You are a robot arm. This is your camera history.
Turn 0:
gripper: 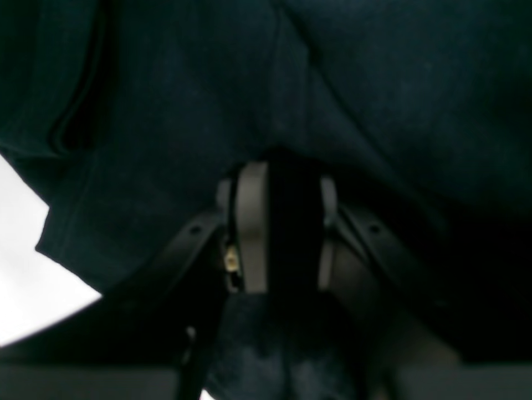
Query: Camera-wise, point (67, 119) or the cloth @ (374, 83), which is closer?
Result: The cloth @ (374, 83).
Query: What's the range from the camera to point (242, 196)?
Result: Roughly 9.1 centimetres.
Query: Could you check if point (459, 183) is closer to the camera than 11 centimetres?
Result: Yes.
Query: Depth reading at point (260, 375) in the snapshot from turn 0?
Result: Roughly 11.9 centimetres.
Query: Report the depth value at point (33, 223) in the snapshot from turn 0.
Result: Roughly 21.2 centimetres.
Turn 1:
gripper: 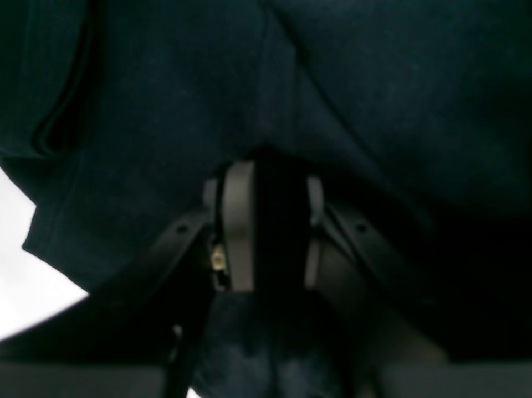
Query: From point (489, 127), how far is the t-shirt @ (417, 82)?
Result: Roughly 2.3 centimetres.
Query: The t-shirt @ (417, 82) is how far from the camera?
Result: Roughly 8.7 centimetres.
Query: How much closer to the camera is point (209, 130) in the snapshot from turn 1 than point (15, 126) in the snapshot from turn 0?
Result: 3.3 centimetres.
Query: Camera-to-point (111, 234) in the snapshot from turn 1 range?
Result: Roughly 14.6 centimetres.
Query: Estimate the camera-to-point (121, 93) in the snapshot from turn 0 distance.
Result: Roughly 13.9 centimetres.
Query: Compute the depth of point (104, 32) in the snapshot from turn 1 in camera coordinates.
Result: Roughly 13.4 centimetres.
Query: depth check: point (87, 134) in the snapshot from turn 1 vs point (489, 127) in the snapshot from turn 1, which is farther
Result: Point (87, 134) in the snapshot from turn 1.
